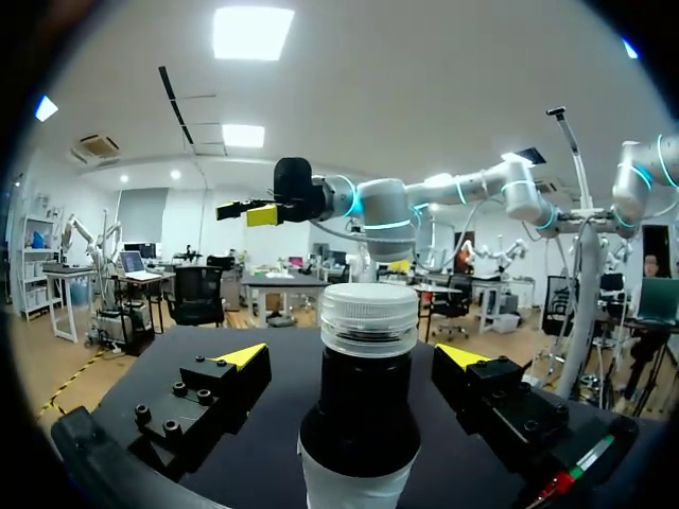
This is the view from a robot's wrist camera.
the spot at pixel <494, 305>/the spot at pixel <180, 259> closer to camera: the spot at pixel <180, 259>
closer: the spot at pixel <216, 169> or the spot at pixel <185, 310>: the spot at pixel <185, 310>
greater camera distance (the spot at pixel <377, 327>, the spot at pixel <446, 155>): the spot at pixel <446, 155>
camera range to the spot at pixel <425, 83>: 120 cm
